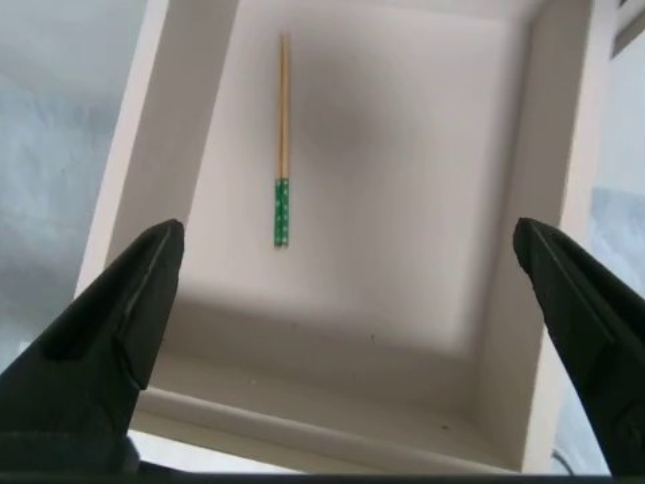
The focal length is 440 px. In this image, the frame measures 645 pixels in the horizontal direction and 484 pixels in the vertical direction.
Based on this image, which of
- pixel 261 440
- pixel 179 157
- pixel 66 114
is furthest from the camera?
pixel 66 114

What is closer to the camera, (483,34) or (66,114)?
(483,34)

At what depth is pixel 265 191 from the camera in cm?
46.8

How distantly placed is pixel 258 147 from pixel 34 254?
0.673 m

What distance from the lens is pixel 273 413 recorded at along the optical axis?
0.315 metres

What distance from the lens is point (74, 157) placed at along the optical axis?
0.894 m

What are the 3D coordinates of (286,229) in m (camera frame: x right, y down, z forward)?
(-0.037, -0.013, 0.461)

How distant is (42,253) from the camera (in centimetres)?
88.5

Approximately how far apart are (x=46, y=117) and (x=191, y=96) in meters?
0.674

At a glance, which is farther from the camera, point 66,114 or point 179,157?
point 66,114

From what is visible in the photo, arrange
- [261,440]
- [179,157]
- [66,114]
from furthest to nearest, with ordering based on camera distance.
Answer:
[66,114] → [179,157] → [261,440]

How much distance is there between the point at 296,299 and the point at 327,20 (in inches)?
11.94

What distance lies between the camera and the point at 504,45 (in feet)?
1.510

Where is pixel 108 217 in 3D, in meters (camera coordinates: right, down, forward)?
(-0.163, -0.019, 0.334)

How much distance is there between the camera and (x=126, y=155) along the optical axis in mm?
339

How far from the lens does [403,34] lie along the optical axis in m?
0.474

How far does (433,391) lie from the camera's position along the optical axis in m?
0.429

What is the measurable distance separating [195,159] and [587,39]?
1.182 ft

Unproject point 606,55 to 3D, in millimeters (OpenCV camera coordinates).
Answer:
(212, -139, 327)

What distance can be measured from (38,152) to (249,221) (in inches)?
27.24

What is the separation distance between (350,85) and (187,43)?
172 millimetres

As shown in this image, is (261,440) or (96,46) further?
(96,46)

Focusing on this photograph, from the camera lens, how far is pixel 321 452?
0.970 ft
